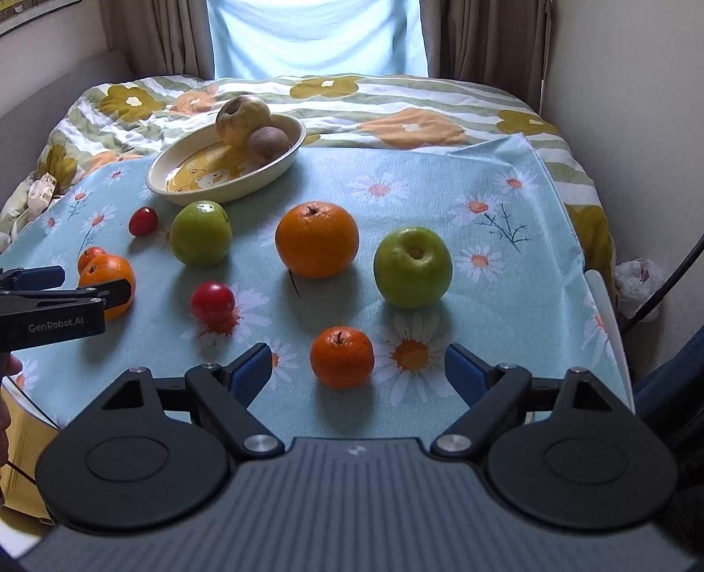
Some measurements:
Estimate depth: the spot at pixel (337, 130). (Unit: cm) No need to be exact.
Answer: 83 cm
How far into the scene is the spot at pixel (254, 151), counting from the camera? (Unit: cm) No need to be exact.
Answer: 33 cm
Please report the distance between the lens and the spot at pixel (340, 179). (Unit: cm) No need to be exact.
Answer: 33 cm
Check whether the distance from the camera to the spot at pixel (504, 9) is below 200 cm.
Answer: Yes
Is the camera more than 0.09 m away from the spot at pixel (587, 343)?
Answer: Yes
